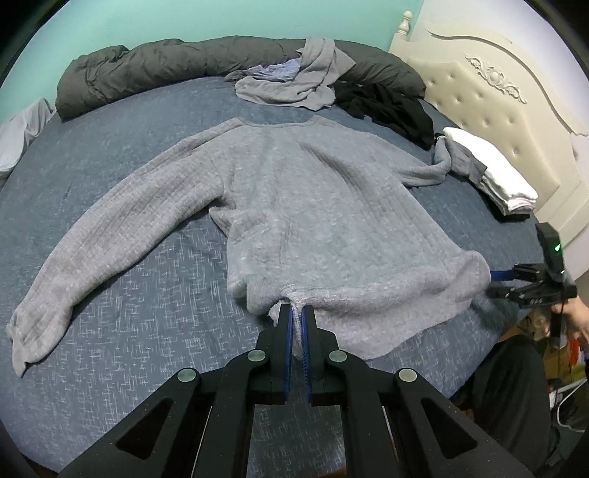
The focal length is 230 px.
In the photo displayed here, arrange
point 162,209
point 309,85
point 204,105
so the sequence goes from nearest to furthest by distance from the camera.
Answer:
1. point 162,209
2. point 204,105
3. point 309,85

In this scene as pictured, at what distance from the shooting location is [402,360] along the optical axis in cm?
24.4

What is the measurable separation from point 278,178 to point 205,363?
31.1cm

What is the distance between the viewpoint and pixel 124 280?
0.241 meters

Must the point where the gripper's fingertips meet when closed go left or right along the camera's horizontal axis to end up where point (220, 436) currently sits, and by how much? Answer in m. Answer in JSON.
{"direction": "left", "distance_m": 0.018}

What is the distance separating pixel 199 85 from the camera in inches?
23.20

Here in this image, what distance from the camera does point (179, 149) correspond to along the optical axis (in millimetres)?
352

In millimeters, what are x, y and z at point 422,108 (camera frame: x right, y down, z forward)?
(466, -525, 616)

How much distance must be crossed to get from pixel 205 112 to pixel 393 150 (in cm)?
51.2

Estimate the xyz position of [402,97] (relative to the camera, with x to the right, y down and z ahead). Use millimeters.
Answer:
(370, -536, 590)

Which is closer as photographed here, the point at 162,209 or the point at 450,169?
the point at 162,209

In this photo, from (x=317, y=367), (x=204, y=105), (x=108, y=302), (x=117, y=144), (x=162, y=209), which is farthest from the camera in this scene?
(x=204, y=105)

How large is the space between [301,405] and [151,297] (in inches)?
8.70

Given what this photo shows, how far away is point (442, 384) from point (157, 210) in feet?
1.600

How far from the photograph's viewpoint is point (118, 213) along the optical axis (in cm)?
26.3

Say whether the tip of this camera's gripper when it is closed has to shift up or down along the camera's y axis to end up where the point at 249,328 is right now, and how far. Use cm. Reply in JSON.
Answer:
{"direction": "down", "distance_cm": 5.6}

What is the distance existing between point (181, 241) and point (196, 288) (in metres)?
0.077

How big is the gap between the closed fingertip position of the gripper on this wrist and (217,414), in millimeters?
86

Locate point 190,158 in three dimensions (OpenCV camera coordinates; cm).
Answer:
(-17.8, -15.7, 33.1)

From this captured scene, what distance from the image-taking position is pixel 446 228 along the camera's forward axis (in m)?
0.410

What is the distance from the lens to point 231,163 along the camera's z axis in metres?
0.367

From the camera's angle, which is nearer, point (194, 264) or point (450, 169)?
point (194, 264)

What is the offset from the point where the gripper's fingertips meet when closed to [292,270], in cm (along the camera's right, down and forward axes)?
(-0.4, -1.1, 14.9)

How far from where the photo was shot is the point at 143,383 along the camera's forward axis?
18.1cm

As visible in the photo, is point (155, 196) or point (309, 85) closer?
point (155, 196)

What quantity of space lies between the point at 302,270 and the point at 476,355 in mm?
331

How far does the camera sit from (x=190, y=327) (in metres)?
0.235
